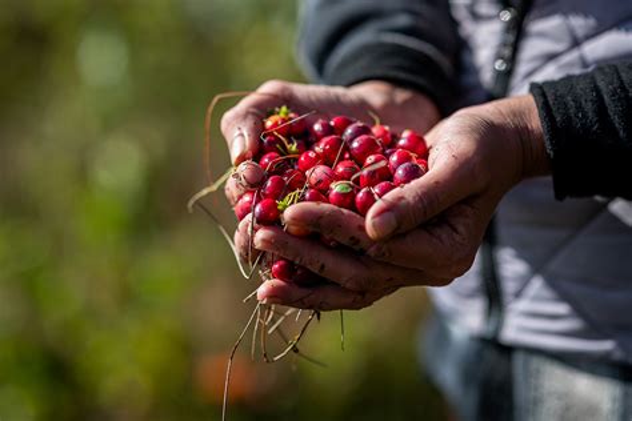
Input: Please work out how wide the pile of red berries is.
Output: 11.5 centimeters
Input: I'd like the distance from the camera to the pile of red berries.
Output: 68.4 centimeters
